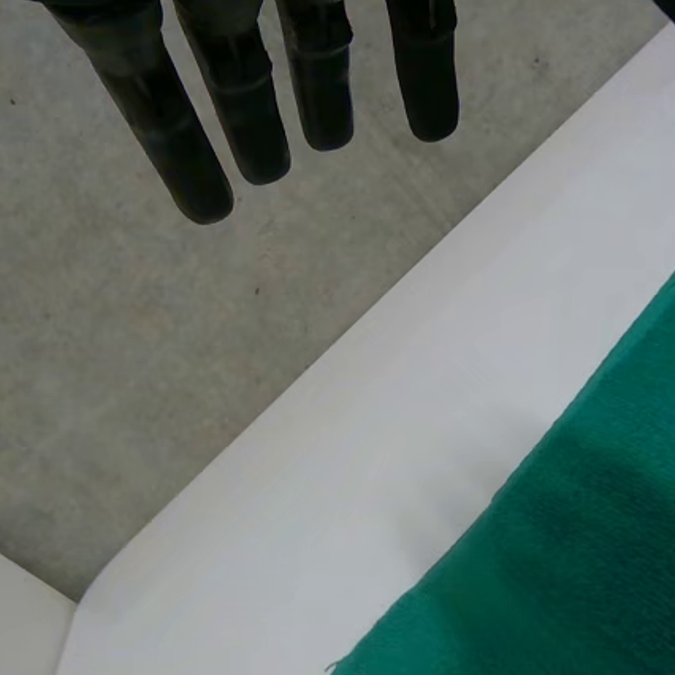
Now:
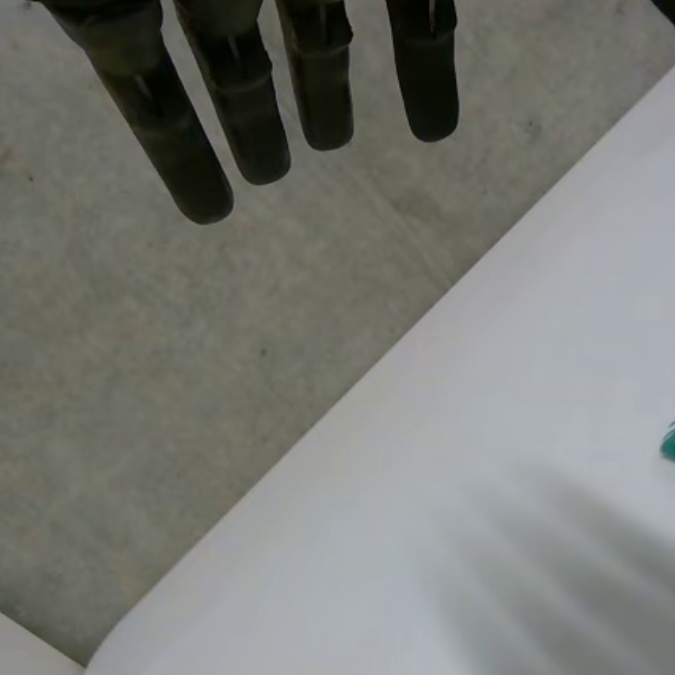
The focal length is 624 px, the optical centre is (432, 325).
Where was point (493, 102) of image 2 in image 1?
[499, 36]
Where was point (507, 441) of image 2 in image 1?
[507, 371]
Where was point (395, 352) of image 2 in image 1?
[392, 294]
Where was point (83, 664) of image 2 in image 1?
[74, 600]
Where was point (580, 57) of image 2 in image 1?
out of view
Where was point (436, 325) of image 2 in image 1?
[435, 266]
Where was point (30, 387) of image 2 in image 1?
[17, 320]
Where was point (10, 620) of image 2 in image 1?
[1, 554]
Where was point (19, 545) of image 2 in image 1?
[9, 481]
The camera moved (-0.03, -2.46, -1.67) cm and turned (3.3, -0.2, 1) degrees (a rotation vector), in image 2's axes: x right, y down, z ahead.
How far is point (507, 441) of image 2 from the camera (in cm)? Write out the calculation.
Same point in image 1: (507, 371)
Lens distortion: small
Without the rotation = (507, 371) rotated by (-3.3, 0.2, -1) degrees = (511, 406)
Parallax in y = 406 − 441 = -35 px
Pixels from centre = 406 − 325 = 81 px
Depth = (focal length × move down − pixels from centre × move ahead) / parallax = (624 × (-2.46) − 81 × (-1.67)) / (-35) = (-1535.04 − (-135.27)) / (-35) = -1399.77 / (-35) = 40.0 cm
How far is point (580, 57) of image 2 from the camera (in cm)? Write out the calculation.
Same point in image 1: out of view, so can't triangulate
Estimated depth ≈ 78.2 cm
